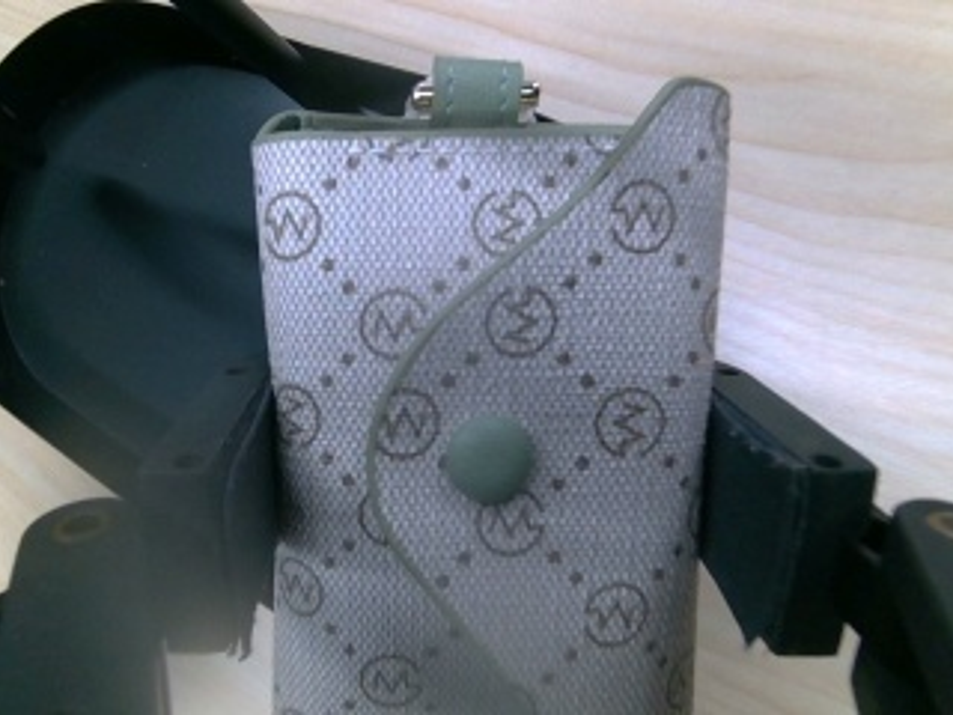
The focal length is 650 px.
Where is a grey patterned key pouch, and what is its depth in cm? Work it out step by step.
Pixel: (489, 245)
Endpoints: (275, 387), (707, 387)
Size in the image = 707 - 275 = 432 px
Actual size ≈ 5.3 cm
Depth = focal length · actual size / size in the image = 650 · 5.3 / 432 = 8.0 cm
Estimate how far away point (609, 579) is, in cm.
7.9
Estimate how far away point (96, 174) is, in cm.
26.1
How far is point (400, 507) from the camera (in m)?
0.08
